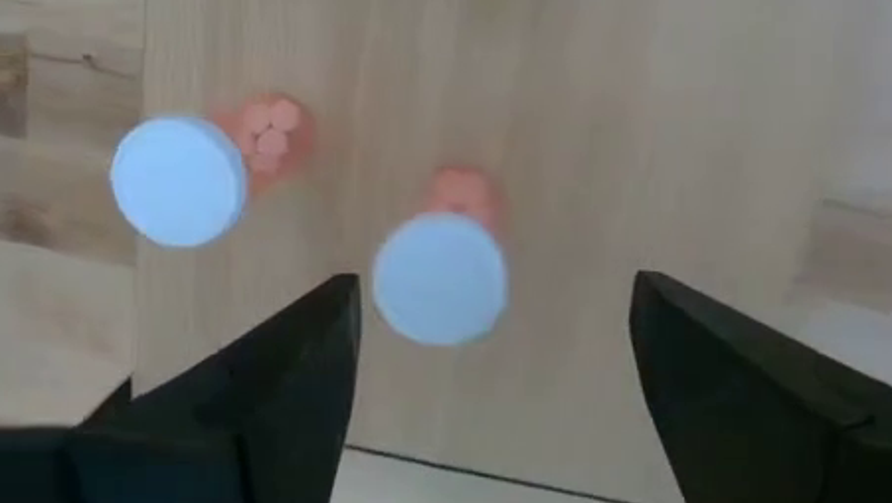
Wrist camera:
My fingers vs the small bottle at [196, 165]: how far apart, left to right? About 58 millimeters to the left, I think.
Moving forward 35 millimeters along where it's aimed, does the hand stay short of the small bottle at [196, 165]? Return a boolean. false
